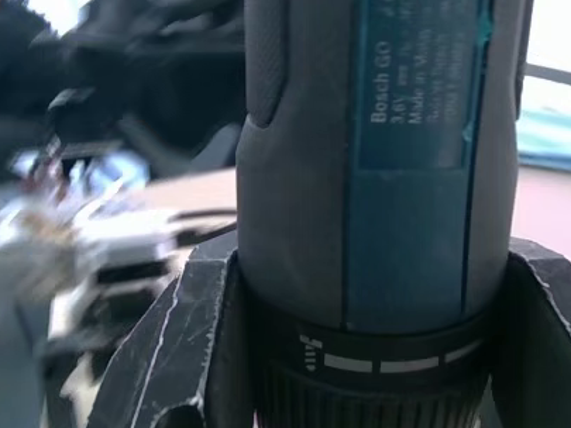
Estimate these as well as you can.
Find the depth of the spot at (441,292). Report lengths in inches. Number only.
2.7

Estimate the camera's range to the spot at (299,417). Report lengths in inches. Number only.
3.1

Estimate the camera's range to the spot at (484,109). Report lengths in inches. Number only.
2.4

Tell me the distance from the viewpoint to the spot at (418,221). Report lengths in inches. Number only.
2.5

